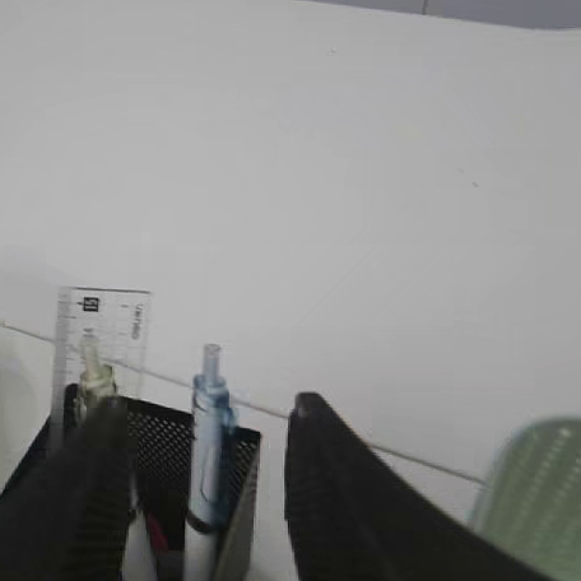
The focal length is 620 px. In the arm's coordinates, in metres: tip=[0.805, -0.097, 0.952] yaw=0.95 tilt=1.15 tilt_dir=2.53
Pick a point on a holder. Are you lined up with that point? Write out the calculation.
Holder: pixel (164, 446)
Spot straight below the gripper: (209, 561)
Gap right in the image ≈ -0.015 m
Gap up in the image ≈ 0.046 m
Image right, in the arm's axes = (cos(yaw), sin(yaw)) = (cos(0.95), sin(0.95)) = (0.582, 0.813)
Image up, in the arm's axes = (-sin(yaw), cos(yaw)) = (-0.813, 0.582)
Move = gap right · image right + gap up · image up = -0.015 · (0.582, 0.813) + 0.046 · (-0.813, 0.582) = (-0.046, 0.015) m
New position = tip + move = (0.805, -0.097) + (-0.046, 0.015) = (0.759, -0.082) m
Distance to move = √((-0.046)² + 0.015²) = 0.048 m
Lined up (within 0.02 m)? 0.048 ≥ 0.02, so no
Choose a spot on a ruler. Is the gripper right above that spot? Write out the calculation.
Ruler: pixel (102, 329)
Spot straight below the gripper: (209, 561)
Gap right in the image ≈ -0.033 m
Gap up in the image ≈ 0.064 m
Image right, in the arm's axes = (cos(yaw), sin(yaw)) = (cos(0.95), sin(0.95)) = (0.582, 0.813)
Image up, in the arm's axes = (-sin(yaw), cos(yaw)) = (-0.813, 0.582)
Move = gap right · image right + gap up · image up = -0.033 · (0.582, 0.813) + 0.064 · (-0.813, 0.582) = (-0.071, 0.010) m
New position = tip + move = (0.805, -0.097) + (-0.071, 0.010) = (0.734, -0.087) m
Distance to move = √((-0.071)² + 0.010²) = 0.072 m
Lined up (within 0.02 m)? 0.072 ≥ 0.02, so no
